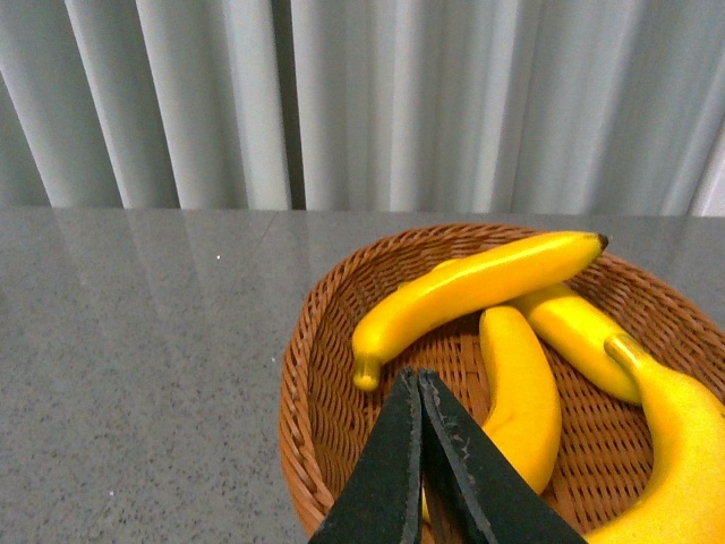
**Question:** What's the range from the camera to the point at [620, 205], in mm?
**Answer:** 619 mm

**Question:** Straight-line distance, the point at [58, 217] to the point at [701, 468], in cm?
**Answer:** 71.3 cm

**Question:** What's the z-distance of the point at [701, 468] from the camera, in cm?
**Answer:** 19.9 cm

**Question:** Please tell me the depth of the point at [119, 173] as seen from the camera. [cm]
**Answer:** 60.3 cm

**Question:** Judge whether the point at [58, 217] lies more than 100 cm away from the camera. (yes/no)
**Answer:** no

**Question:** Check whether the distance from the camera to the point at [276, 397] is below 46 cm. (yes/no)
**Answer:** yes

